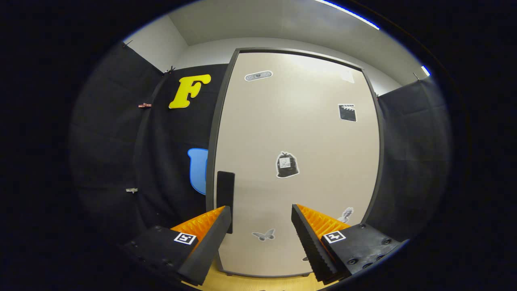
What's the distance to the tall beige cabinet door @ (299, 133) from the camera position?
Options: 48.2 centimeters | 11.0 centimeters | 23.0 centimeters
23.0 centimeters
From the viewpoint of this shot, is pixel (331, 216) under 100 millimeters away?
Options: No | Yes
No
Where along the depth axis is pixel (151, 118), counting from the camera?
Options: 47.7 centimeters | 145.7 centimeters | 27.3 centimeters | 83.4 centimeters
83.4 centimeters
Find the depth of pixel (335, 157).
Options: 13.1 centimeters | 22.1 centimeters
22.1 centimeters
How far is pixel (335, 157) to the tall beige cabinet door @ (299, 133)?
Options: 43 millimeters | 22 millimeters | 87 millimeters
87 millimeters
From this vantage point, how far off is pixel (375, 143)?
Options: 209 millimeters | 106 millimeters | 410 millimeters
209 millimeters
